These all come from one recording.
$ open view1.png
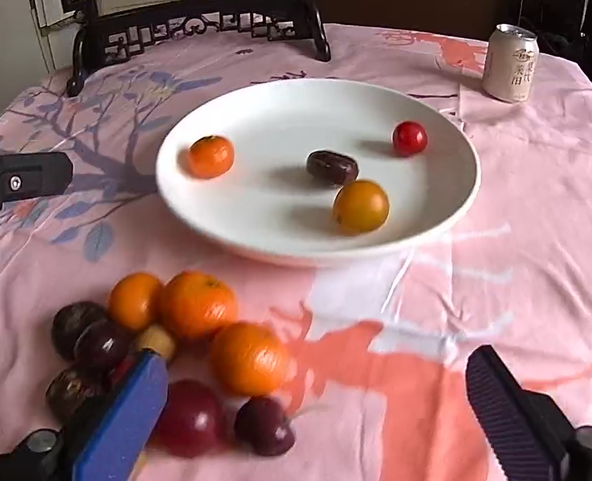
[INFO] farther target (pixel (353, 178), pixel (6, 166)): Pixel (353, 178)
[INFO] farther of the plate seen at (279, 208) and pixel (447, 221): The plate seen at (279, 208)
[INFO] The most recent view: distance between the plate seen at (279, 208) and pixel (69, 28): 156 cm
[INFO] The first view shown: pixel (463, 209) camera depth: 27 cm
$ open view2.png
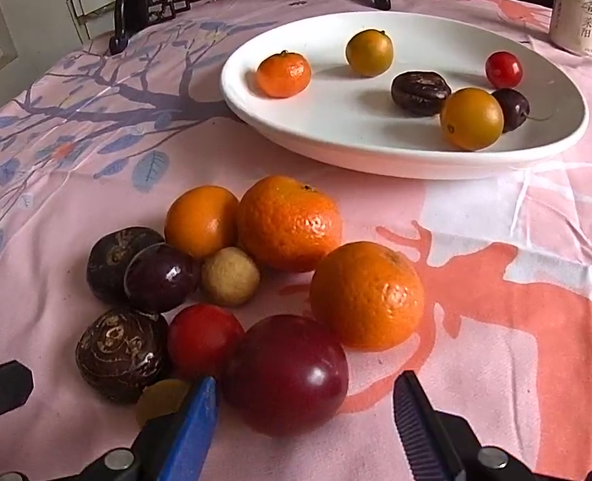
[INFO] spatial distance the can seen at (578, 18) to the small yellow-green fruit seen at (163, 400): 53 cm
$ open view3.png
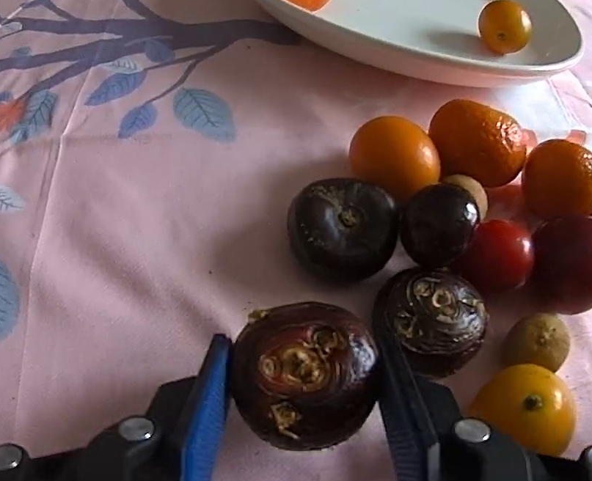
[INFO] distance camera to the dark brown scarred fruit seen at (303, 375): 11 cm
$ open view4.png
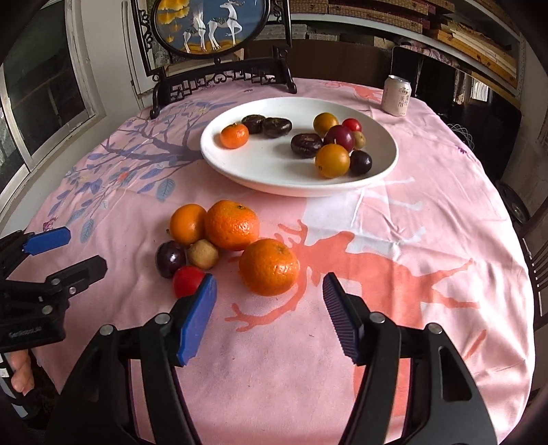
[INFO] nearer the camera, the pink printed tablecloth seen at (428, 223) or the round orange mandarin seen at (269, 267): The round orange mandarin
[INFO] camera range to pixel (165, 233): 19 cm
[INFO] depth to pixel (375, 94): 47 cm
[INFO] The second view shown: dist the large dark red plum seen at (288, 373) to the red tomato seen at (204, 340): 4 cm
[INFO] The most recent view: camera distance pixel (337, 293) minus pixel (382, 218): -10 cm
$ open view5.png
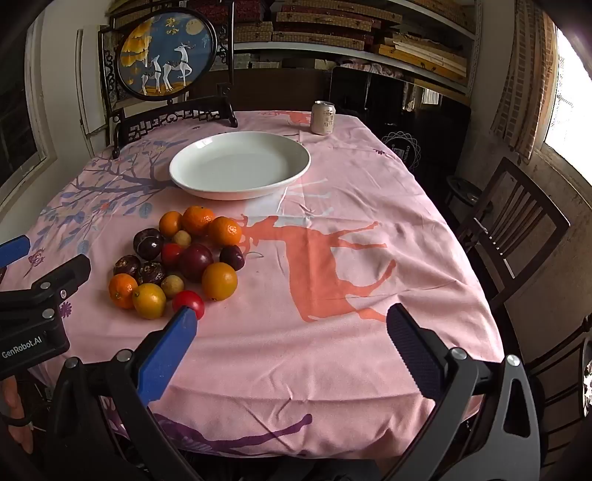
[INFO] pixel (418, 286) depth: 24 cm
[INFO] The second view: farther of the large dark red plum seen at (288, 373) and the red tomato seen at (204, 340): The red tomato
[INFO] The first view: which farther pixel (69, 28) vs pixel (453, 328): Pixel (69, 28)
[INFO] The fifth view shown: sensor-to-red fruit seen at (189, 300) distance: 19 cm
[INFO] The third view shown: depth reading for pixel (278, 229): 17 cm
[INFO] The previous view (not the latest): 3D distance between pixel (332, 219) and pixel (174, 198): 17 cm
